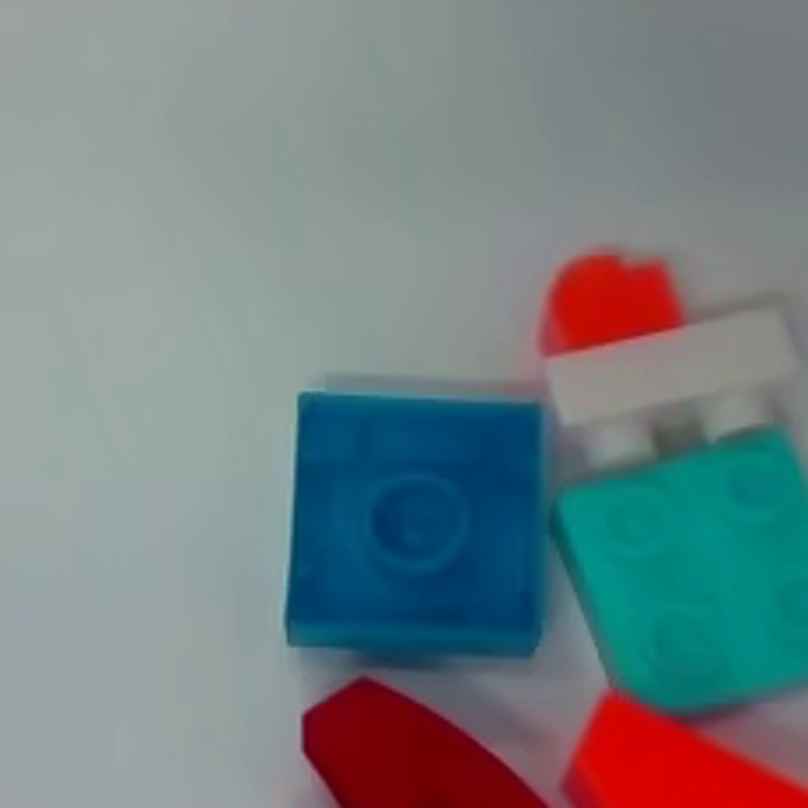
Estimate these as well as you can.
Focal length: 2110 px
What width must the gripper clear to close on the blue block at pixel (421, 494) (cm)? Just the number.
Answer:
3.1
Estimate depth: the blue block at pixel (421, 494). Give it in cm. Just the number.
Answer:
26.6
